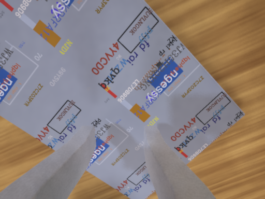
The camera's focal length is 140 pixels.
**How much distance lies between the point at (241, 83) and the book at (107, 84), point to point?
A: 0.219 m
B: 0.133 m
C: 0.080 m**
B: 0.133 m

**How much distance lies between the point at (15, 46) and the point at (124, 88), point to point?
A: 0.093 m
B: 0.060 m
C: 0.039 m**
A: 0.093 m

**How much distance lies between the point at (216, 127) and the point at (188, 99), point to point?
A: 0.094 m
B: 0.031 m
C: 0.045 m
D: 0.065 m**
C: 0.045 m

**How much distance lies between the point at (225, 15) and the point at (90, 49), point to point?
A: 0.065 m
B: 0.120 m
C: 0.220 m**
B: 0.120 m

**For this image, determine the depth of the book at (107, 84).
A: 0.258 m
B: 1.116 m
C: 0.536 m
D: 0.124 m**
D: 0.124 m

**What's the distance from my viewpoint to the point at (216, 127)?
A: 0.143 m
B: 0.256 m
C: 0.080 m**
A: 0.143 m

